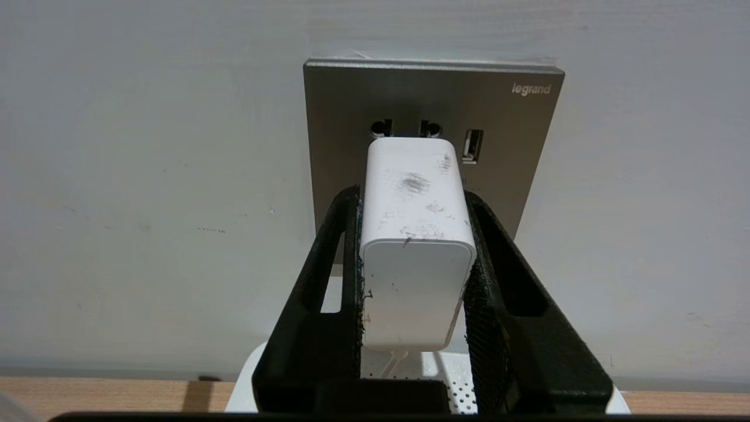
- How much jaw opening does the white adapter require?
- Approximately 29 mm.
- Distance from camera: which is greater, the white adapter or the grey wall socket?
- I think the grey wall socket.
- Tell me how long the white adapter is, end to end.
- It measures roughly 69 mm.
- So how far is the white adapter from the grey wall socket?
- Roughly 69 mm.
